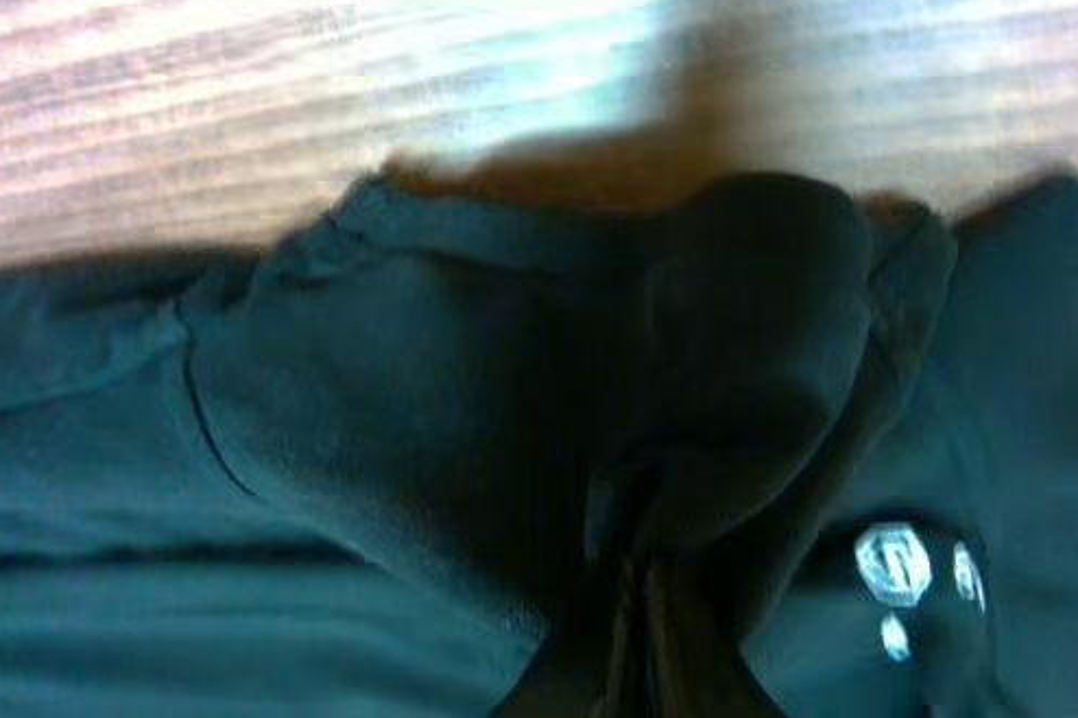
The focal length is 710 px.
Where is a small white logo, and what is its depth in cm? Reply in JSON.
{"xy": [893, 559], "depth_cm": 20.8}
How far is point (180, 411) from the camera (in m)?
0.21
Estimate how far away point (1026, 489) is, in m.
0.20
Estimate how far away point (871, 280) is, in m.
0.18
